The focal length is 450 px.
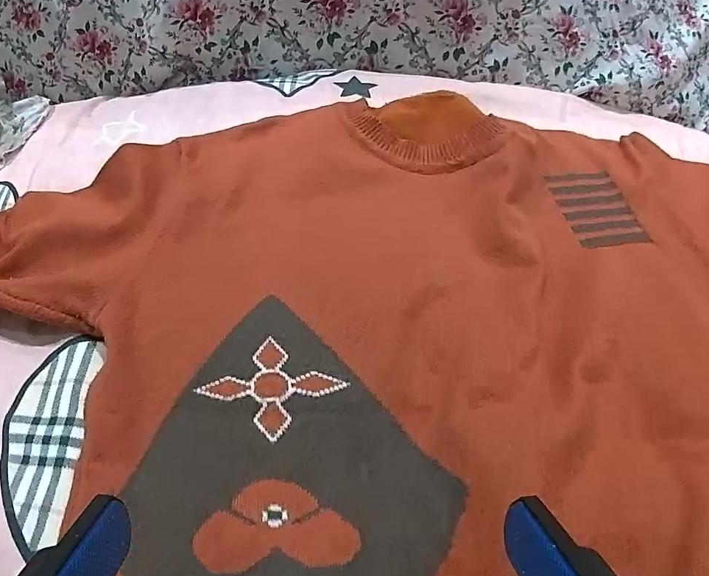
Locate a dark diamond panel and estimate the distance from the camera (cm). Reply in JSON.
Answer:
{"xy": [283, 485], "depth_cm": 18.3}

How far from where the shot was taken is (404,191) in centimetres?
34.7

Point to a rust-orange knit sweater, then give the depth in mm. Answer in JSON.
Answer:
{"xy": [474, 316], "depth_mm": 262}

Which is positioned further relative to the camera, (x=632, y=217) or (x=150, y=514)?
(x=632, y=217)

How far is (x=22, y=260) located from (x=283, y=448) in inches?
10.36

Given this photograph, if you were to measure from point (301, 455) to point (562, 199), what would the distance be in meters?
0.301

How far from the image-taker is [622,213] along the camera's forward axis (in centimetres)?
34.1

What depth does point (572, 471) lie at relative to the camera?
7.41 inches

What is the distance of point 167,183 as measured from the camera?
1.089 ft

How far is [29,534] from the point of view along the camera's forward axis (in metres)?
0.152

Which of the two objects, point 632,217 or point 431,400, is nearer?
point 431,400

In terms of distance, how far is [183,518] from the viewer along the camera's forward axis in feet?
0.548

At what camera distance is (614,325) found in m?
0.262

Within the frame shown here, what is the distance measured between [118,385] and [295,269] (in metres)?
0.127

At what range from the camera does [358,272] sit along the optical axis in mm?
283

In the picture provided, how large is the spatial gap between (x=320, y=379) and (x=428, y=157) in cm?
22.7

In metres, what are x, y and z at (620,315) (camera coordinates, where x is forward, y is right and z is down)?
(0.269, 0.180, 0.011)

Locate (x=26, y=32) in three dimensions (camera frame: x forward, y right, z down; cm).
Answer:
(39.3, -39.2, -35.0)

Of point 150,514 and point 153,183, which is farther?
point 153,183
